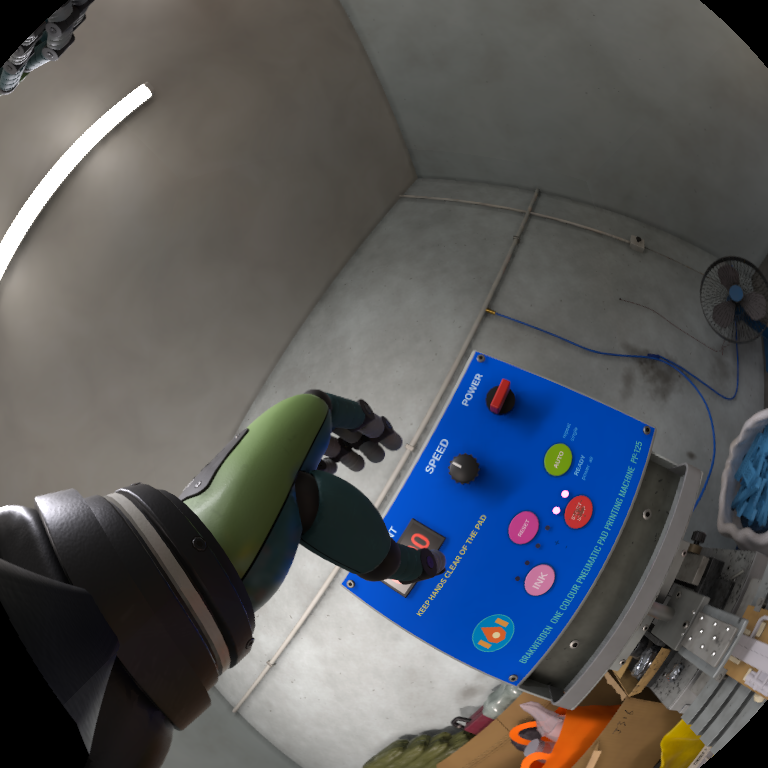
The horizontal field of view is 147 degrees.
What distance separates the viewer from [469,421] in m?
0.325

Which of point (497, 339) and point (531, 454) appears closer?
point (531, 454)

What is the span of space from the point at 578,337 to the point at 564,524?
1.218m

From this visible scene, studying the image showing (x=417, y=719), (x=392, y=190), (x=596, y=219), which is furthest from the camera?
(x=392, y=190)

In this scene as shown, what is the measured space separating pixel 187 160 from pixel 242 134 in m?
0.299

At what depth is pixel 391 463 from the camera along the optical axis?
1264mm

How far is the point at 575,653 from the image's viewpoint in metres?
0.191

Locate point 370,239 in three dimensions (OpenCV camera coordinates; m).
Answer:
(-0.093, -0.996, 1.901)

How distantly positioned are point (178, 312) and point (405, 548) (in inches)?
56.03

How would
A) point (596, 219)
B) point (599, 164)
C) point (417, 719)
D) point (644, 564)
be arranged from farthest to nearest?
point (596, 219), point (599, 164), point (417, 719), point (644, 564)

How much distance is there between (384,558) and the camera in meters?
0.104

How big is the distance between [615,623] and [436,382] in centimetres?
118.3

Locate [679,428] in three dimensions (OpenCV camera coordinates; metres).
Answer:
(1.281, 0.193, 0.836)

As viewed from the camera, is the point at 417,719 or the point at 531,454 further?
the point at 417,719

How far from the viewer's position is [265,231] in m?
1.309

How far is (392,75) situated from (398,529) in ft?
7.715

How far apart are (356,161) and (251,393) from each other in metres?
1.593

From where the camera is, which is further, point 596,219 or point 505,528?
point 596,219

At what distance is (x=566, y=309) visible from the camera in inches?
48.67

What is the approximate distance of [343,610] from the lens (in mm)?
1057

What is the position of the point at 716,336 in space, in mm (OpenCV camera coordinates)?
(1740, -249, 849)

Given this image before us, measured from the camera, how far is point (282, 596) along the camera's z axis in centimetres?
116.4

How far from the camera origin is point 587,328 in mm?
1164
